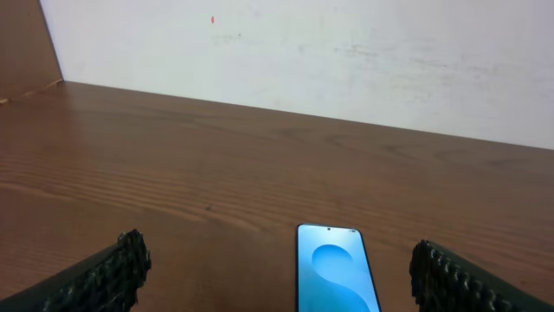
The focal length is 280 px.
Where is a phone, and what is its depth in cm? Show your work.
Pixel: (335, 286)
Endpoints: (297, 267), (369, 267)
Span in the image = 369 - 297 = 72 px
Real span ~ 7.3 cm
Distance = focal length * real span / span in the image = 280 * 7.3 / 72 = 28.4 cm
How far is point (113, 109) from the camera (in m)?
0.537
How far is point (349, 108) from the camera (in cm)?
59.7
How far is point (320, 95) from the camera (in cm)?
58.9
